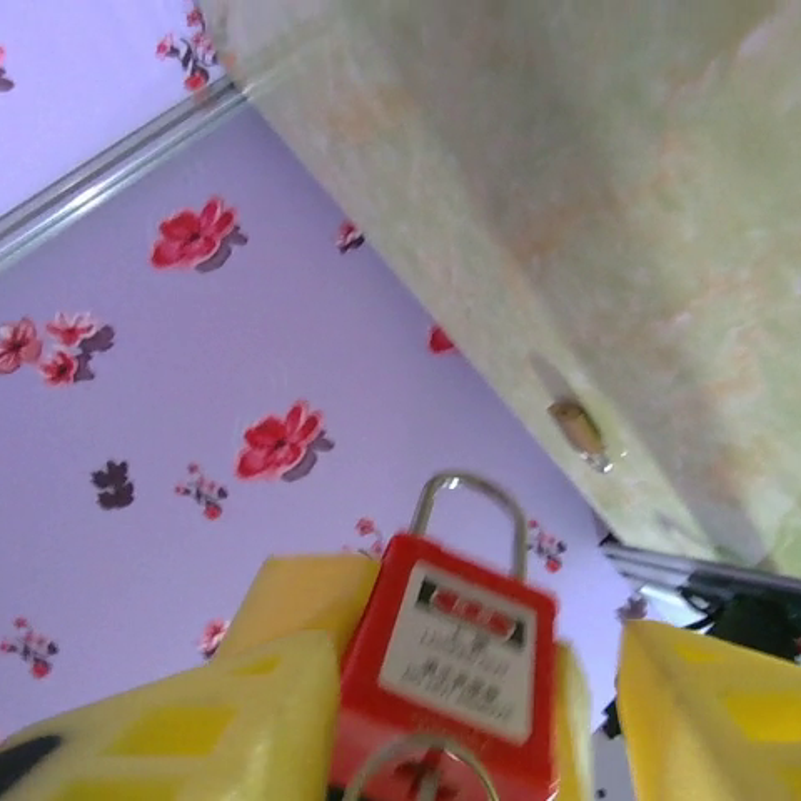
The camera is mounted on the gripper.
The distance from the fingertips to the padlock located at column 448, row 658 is 0.9 inches.
